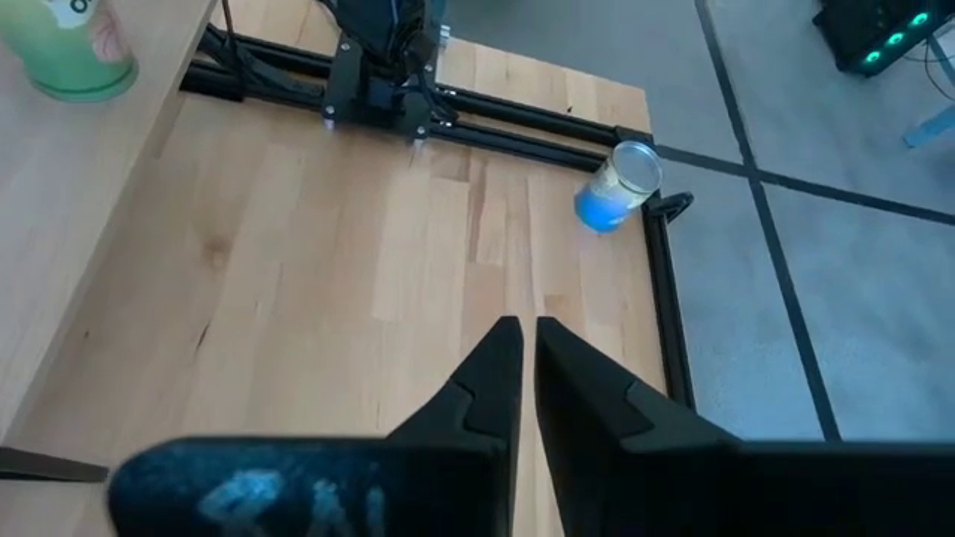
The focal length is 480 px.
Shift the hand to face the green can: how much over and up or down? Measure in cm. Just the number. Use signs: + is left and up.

(+26.9, +8.6)

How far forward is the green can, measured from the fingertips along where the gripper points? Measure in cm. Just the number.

23.4

